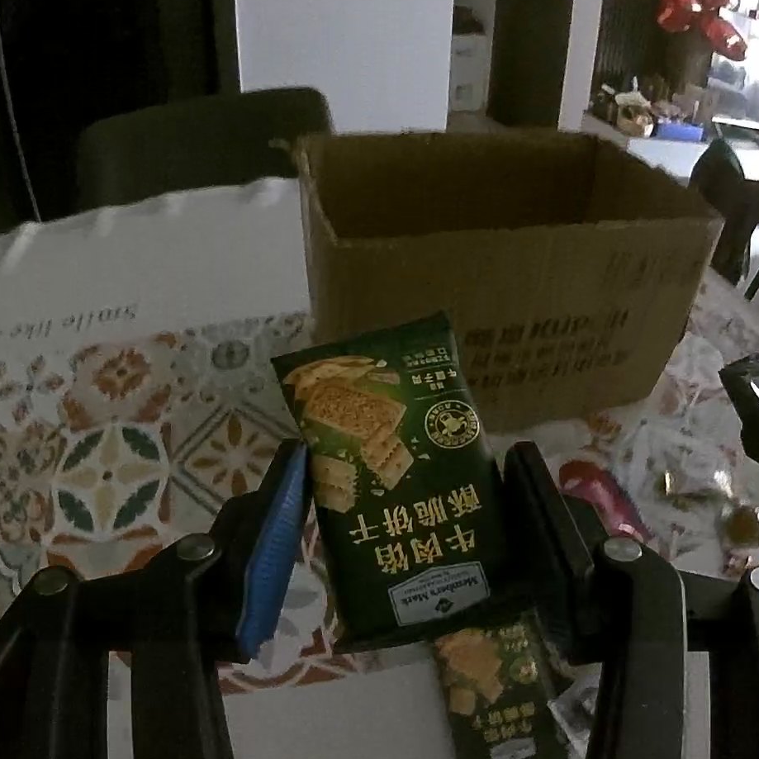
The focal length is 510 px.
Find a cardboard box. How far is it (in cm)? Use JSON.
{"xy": [562, 257], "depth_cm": 23.6}
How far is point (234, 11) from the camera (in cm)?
106.5
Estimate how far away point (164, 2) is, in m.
1.108
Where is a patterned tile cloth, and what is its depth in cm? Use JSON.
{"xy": [30, 480], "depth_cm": 26.6}
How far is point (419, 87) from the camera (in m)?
1.371
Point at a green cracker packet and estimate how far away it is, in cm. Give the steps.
Pixel: (406, 487)
Endpoints: (316, 504), (493, 461)
Size in the image = √((493 - 316)² + (504 - 461)²) = 182 px
True size ≈ 4.2 cm
Depth = focal length × true size / size in the image = 510 × 4.2 / 182 = 11.8 cm
